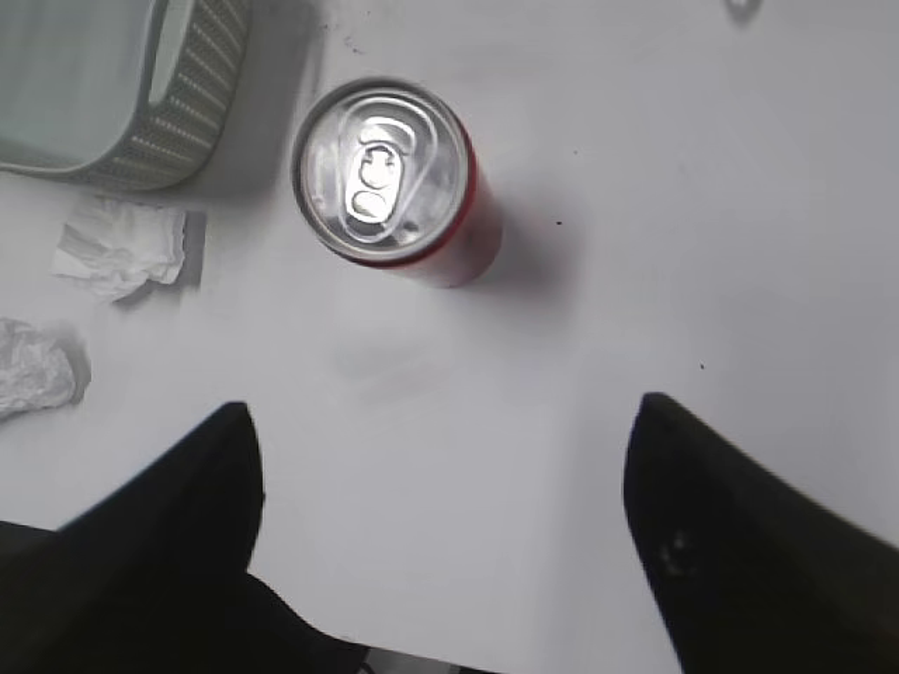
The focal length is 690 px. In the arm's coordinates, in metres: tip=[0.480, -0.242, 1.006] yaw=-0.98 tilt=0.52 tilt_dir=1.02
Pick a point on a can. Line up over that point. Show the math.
Can: at (391, 190)
Spot straight below the gripper: (541, 383)
Gap right in the image ≈ -0.033 m
Gap up in the image ≈ 0.066 m
Image right, in the arm's axes = (cos(yaw), sin(yaw)) = (cos(-0.98), sin(-0.98)) = (0.557, -0.830)
Image up, in the arm's axes = (-sin(yaw), cos(yaw)) = (0.830, 0.557)
Move = gap right * image right + gap up * image up = -0.033 * (0.557, -0.830) + 0.066 * (0.830, 0.557) = (0.036, 0.064) m
Goal = tip + move = (0.480, -0.242) + (0.036, 0.064) = (0.516, -0.178) m
Length of the move = sqrt(0.036^2 + 0.064^2) = 0.073 m
Already lined up (within 0.02 m)? 0.073 >= 0.02, so no
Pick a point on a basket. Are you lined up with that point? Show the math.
Basket: at (151, 127)
Spot straight below the gripper: (541, 383)
Gap right in the image ≈ -0.153 m
Gap up in the image ≈ 0.110 m
Image right, in the arm's axes = (cos(yaw), sin(yaw)) = (cos(-0.98), sin(-0.98)) = (0.557, -0.830)
Image up, in the arm's axes = (-sin(yaw), cos(yaw)) = (0.830, 0.557)
Move = gap right * image right + gap up * image up = -0.153 * (0.557, -0.830) + 0.110 * (0.830, 0.557) = (0.006, 0.188) m
Goal = tip + move = (0.480, -0.242) + (0.006, 0.188) = (0.486, -0.054) m
Length of the move = sqrt(0.006^2 + 0.188^2) = 0.188 m
Lined up (within 0.02 m)? 0.188 >= 0.02, so no
